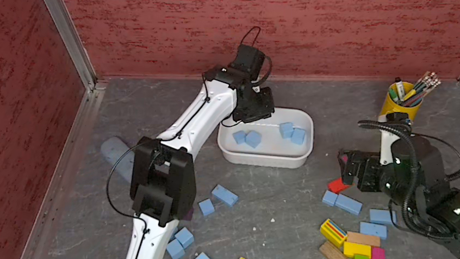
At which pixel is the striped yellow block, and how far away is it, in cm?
(330, 230), 89.9 cm
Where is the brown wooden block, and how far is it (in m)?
(327, 248), 0.886 m
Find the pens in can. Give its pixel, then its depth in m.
(412, 96), 1.016 m
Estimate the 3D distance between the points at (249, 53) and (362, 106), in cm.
48.6
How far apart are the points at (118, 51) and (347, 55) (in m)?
0.69
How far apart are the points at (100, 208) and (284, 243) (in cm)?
45.4
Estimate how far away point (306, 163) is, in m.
1.03
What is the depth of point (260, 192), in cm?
99.2
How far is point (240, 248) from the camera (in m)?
0.90
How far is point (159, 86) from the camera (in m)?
1.23
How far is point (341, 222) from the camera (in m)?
0.94
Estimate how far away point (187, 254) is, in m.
0.89
